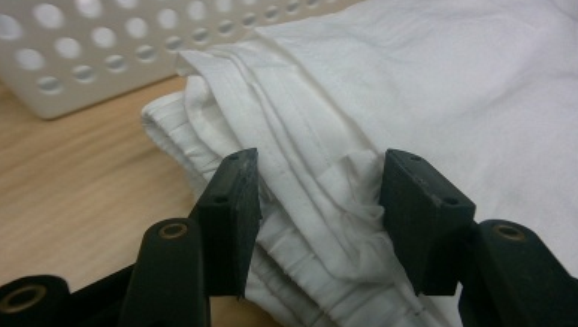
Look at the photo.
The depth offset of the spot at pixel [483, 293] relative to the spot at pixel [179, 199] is -8.4 centimetres.
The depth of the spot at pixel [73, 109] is 17.0 centimetres.
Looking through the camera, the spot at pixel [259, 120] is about 11.5 centimetres away.
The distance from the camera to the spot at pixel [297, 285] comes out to 10.0 centimetres.
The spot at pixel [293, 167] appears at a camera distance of 10.6 centimetres.
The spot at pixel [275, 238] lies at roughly 10.2 centimetres from the camera.
